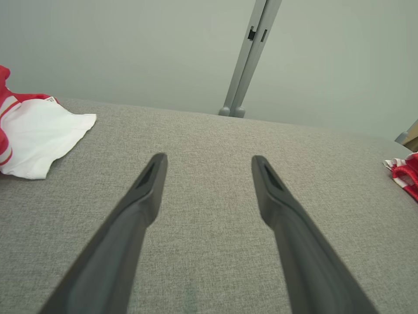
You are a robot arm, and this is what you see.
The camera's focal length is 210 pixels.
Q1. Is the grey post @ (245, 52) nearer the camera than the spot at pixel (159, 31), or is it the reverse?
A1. spot at pixel (159, 31)

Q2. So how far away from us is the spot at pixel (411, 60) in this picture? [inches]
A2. 29.3

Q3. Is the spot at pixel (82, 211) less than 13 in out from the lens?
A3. Yep.

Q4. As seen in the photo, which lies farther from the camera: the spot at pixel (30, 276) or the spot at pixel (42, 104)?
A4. spot at pixel (42, 104)

